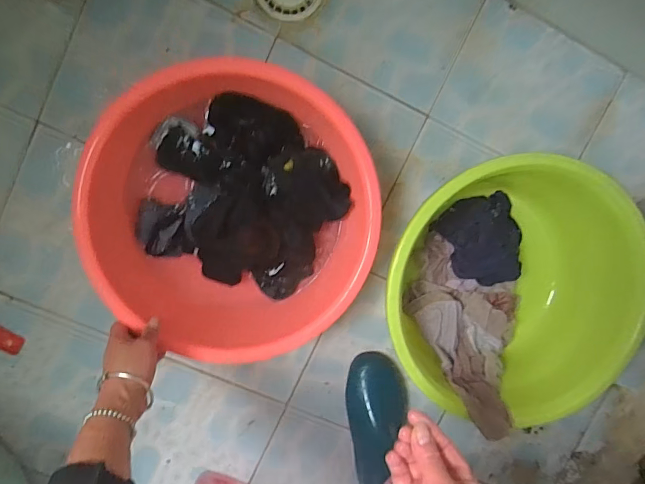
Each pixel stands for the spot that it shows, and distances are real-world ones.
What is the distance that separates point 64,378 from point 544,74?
85.6cm

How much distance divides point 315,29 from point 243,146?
0.20 metres

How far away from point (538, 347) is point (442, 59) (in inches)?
17.61

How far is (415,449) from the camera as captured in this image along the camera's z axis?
0.36 m

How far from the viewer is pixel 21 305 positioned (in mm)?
569

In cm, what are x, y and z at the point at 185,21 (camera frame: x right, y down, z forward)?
(-19.0, -30.5, 56.1)

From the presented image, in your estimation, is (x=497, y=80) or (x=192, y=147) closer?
(x=192, y=147)

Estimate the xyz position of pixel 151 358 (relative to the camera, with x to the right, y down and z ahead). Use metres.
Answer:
(-0.183, 0.125, 0.431)

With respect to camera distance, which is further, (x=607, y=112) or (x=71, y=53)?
(x=607, y=112)

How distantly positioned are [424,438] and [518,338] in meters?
0.38

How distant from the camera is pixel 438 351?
0.63 m

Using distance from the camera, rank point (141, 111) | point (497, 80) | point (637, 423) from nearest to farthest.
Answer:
point (141, 111) < point (497, 80) < point (637, 423)

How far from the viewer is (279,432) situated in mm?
663

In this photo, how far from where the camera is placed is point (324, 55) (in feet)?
1.94

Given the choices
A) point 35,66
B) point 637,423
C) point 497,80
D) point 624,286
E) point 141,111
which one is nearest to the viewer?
point 141,111

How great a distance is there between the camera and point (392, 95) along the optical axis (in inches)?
24.18

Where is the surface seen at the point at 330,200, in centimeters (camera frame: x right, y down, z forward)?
(0.8, -5.3, 53.5)

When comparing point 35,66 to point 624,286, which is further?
point 624,286

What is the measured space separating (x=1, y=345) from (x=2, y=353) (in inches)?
0.64

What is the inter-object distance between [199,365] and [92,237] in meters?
0.26

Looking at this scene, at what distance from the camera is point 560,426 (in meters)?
0.75

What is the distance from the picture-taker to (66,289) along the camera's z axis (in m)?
0.58

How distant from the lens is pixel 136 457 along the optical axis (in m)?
0.61
